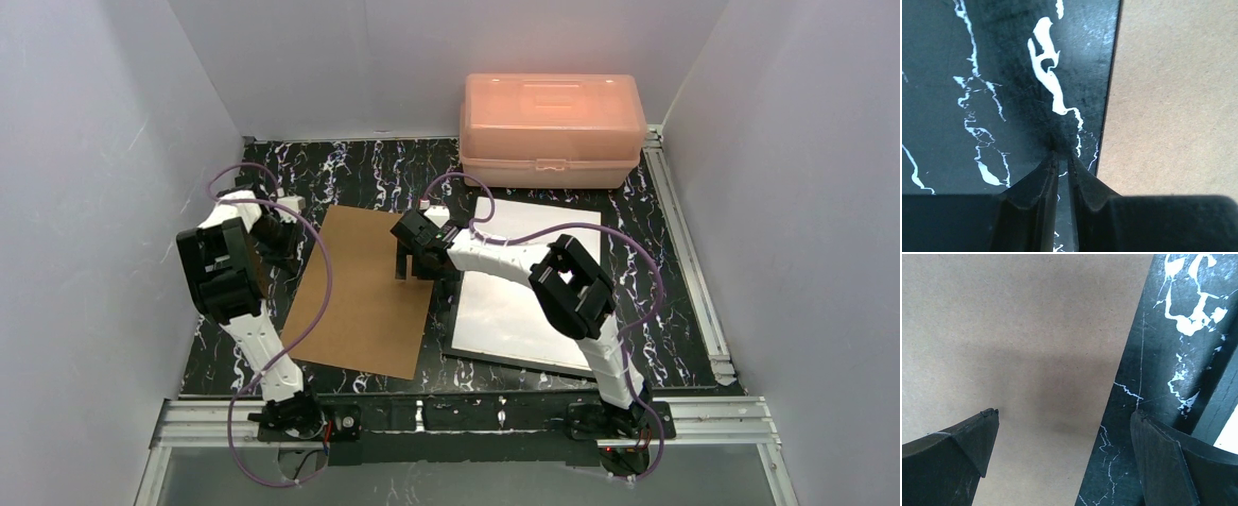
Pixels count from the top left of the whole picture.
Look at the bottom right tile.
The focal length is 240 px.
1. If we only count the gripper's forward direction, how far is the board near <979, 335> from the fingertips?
Approx. 0.038 meters.
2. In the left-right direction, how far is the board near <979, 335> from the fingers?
Left 0.051 meters.
